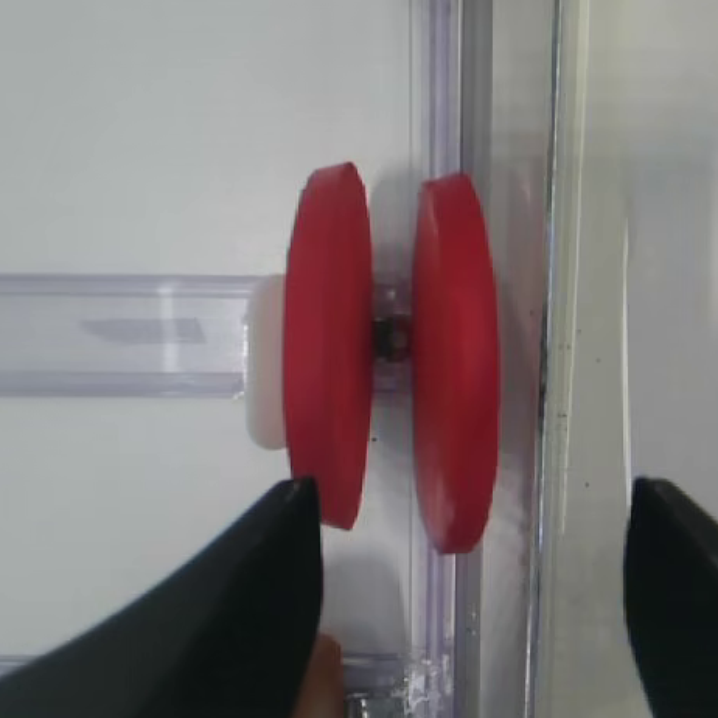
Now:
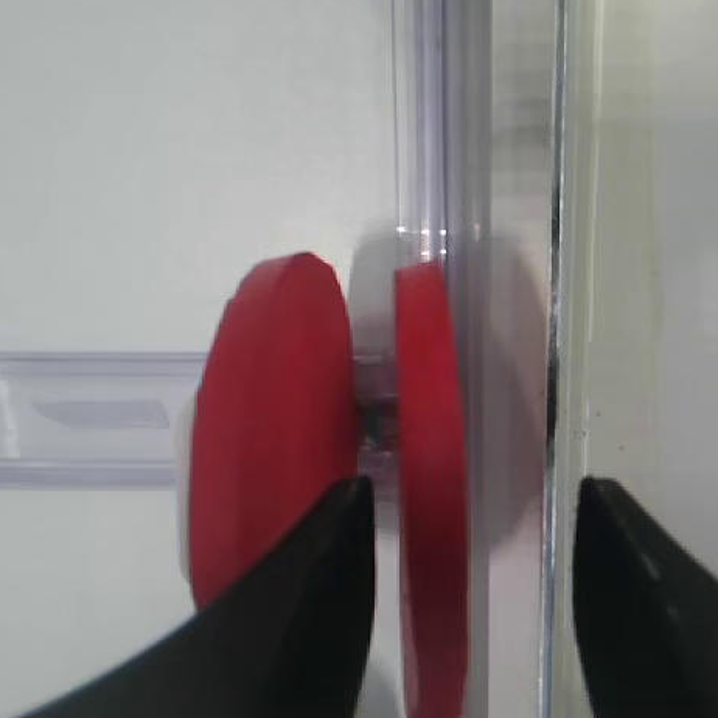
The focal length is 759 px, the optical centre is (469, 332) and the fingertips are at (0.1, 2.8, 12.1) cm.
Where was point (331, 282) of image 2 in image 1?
[363, 200]
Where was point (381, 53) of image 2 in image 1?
[400, 15]
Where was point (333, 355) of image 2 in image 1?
[362, 269]
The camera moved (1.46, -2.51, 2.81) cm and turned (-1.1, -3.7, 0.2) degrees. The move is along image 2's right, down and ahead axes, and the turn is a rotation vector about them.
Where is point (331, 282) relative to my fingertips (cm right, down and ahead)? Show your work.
Match in image 1: (363, 200)
Lens distortion: small
Corrected for the turn = (363, 200) rotated by (1.1, 3.7, -0.2) degrees = (412, 186)
Parallax in y = 186 - 282 = -96 px
Pixels from centre = 186 - 332 = -146 px
Depth = (focal length · move down - pixels from centre · move ahead) / parallax = (759 · (-2.51) - (-146) · 2.81) / (-96) = (-1905.09 - (-410.26)) / (-96) = -1494.83 / (-96) = 15.6 cm
Right of the camera = (x - centre x) · depth / focal length = (331 - 469) · 15.6 / 759 = -2.8 cm
Down from the camera = (y - centre y) · depth / focal length = (282 - 332) · 15.6 / 759 = -1.0 cm
From the fingertips = (right, down, depth) - fingertips = (-2.8, -1.0, 15.6) - (0.1, 2.8, 12.1) = (-2.9, -3.8, 3.5) cm
Between the fingers? no
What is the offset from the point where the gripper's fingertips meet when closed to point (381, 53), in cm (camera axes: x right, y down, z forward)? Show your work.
Match in image 1: (400, 15)
Lens distortion: small
Corrected for the turn = (400, 15) rotated by (1.1, 3.7, -0.2) degrees = (448, -1)
Parallax in x = 448 - 381 = 67 px
Pixels from centre = 448 - 469 = -21 px
Depth = (focal length · move right - pixels from centre · move ahead) / parallax = (759 · 1.46 - (-21) · 2.81) / 67 = (1108.14 - (-59.01)) / 67 = 1167.15 / 67 = 17.4 cm
Right of the camera = (x - centre x) · depth / focal length = (381 - 469) · 17.4 / 759 = -2.0 cm
Down from the camera = (y - centre y) · depth / focal length = (53 - 332) · 17.4 / 759 = -6.4 cm
From the fingertips = (right, down, depth) - fingertips = (-2.0, -6.4, 17.4) - (0.1, 2.8, 12.1) = (-2.1, -9.2, 5.3) cm
Between the fingers? no
